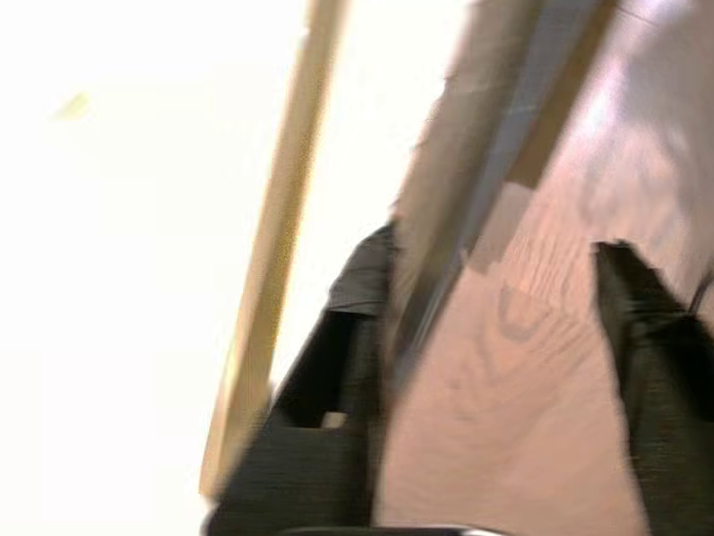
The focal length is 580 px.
[INFO] nearer of the spot at x=607, y=388 and the spot at x=671, y=108: the spot at x=671, y=108
[INFO] farthest of the spot at x=531, y=287 and the spot at x=503, y=526: the spot at x=503, y=526
[INFO] range to the spot at x=506, y=429: 77.3 cm
